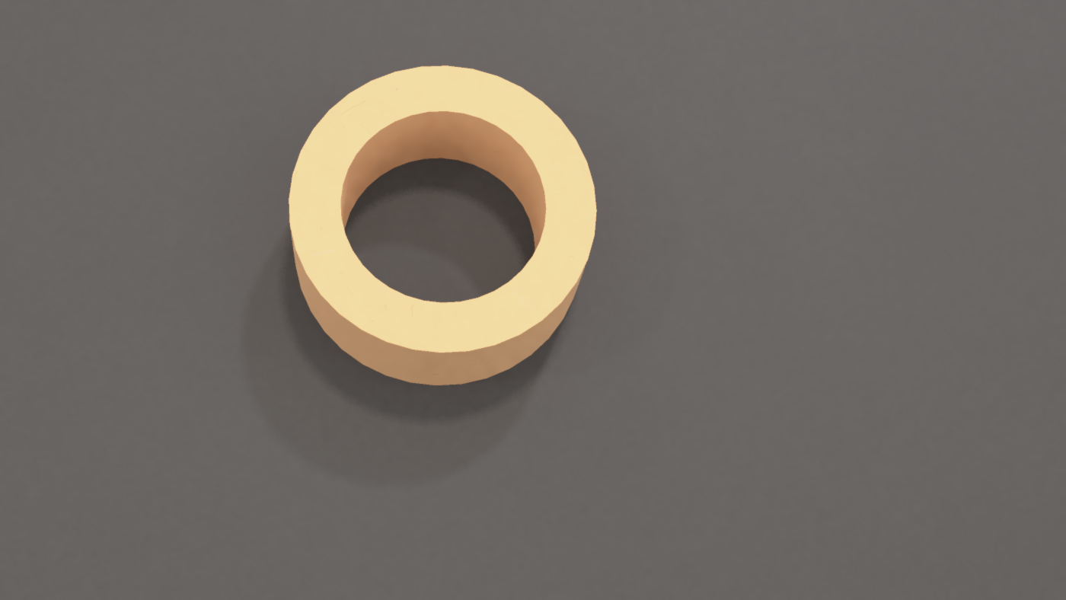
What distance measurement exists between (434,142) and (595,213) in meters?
0.032

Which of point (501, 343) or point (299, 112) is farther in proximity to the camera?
point (299, 112)

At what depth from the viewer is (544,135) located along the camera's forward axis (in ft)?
0.856

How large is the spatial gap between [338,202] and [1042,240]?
12.2 centimetres

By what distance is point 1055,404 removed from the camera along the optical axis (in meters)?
0.275

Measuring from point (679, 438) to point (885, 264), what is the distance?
48 mm

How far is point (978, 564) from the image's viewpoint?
0.870 ft

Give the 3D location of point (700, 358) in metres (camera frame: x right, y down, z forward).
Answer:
(0.028, 0.010, 0.272)

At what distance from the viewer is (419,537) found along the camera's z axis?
258mm

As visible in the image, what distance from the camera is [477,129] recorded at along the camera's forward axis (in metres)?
0.265

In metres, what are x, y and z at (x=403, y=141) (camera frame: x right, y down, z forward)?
(-0.021, -0.026, 0.268)

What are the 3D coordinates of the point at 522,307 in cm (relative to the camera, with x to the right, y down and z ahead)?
(-0.2, 0.1, 25.2)

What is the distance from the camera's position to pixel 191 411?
0.261 meters

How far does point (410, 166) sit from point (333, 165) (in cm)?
2.4

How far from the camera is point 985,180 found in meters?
0.287

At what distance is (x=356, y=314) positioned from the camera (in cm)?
24.9

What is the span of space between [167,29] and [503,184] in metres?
0.064

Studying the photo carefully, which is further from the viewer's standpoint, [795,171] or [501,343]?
[795,171]

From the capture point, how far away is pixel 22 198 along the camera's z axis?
270 millimetres

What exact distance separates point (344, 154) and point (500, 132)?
0.083 ft
